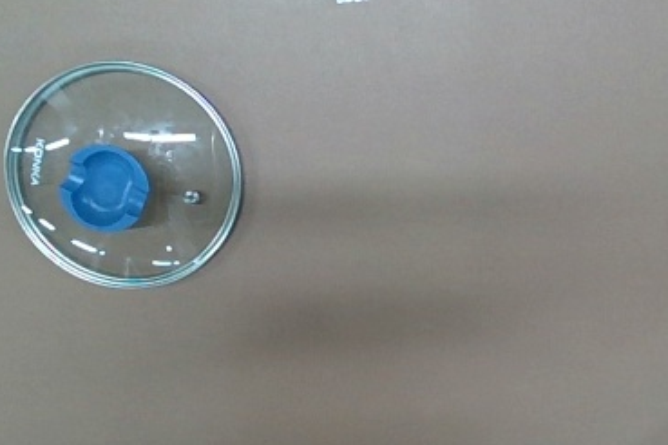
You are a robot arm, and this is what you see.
(1) Not the length, the width: how wide is the lid at x=122, y=161? In centimeters, please. Roughly is fine. Number only.
Solution: 18
(2) From this vantage point, how far off is the lid at x=122, y=161? In centimeters, please. Roughly is fine. Number only.
Solution: 50
